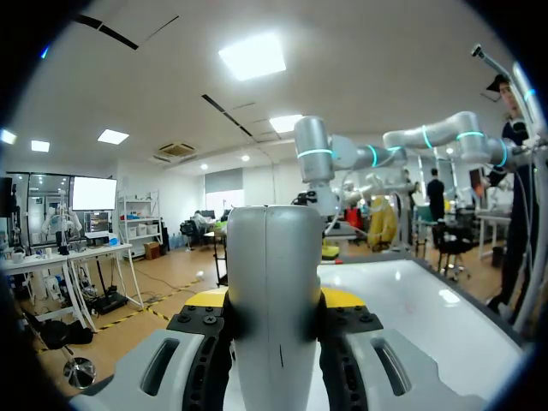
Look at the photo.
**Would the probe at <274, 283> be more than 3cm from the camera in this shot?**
yes

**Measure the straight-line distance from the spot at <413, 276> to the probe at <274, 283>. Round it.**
59cm

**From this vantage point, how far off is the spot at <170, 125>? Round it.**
253cm

